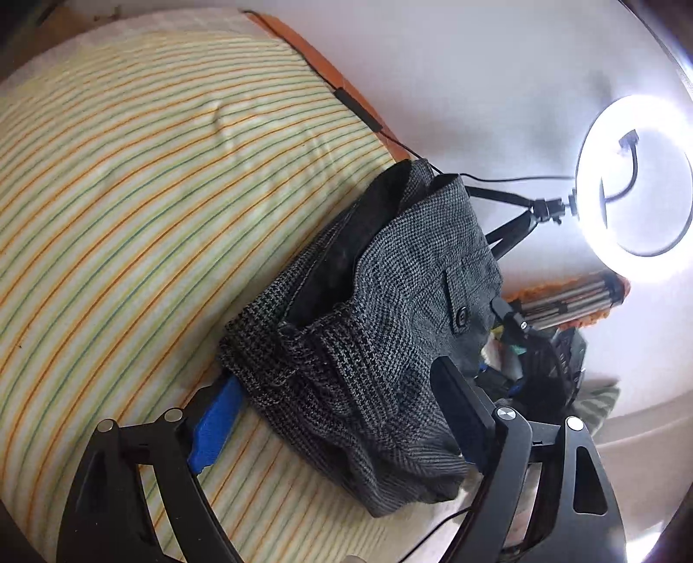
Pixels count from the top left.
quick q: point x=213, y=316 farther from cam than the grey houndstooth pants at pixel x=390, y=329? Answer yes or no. no
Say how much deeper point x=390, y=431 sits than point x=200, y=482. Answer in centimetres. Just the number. 3.6
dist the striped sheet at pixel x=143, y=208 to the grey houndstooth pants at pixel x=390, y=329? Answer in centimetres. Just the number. 13.1
